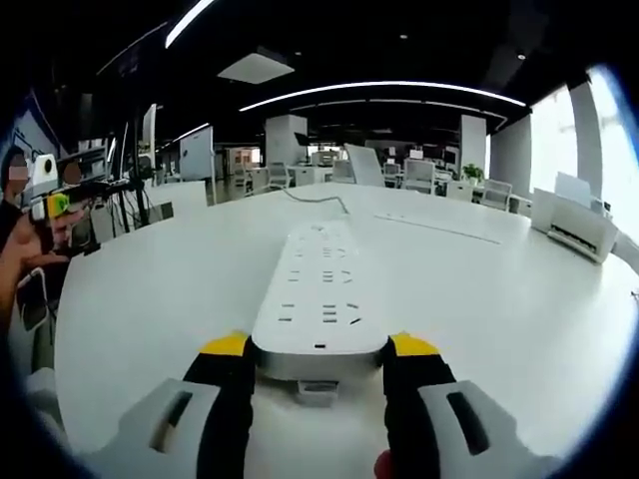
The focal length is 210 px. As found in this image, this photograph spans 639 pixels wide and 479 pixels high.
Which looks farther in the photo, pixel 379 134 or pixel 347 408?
pixel 379 134

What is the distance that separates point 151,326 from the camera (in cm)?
13.0

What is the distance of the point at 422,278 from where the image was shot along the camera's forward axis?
217mm

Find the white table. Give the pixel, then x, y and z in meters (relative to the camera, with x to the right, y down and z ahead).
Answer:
[160,299], at (-0.164, 0.059, 0.166)

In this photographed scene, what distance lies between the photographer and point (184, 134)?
424.8 centimetres

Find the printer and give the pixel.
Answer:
(579,225)

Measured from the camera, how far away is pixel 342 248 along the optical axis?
7.95 inches

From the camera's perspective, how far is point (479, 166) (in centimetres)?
388.2

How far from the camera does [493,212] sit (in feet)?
2.066

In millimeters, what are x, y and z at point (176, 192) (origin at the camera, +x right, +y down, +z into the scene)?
(-1301, -465, 1559)

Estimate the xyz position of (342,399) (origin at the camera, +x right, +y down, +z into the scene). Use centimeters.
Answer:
(1.3, 8.7, 9.3)

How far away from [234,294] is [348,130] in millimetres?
5914

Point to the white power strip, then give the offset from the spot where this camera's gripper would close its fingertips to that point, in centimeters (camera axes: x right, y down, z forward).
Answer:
(324, 289), offset (-0.7, -2.5, 0.6)

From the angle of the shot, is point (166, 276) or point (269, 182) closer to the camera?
point (166, 276)

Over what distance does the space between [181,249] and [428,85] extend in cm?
434.5

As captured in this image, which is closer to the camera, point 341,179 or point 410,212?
point 410,212

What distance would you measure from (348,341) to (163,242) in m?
0.370

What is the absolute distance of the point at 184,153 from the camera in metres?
2.194

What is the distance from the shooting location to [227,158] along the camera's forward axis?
4.781 meters

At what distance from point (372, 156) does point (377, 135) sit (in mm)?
4435
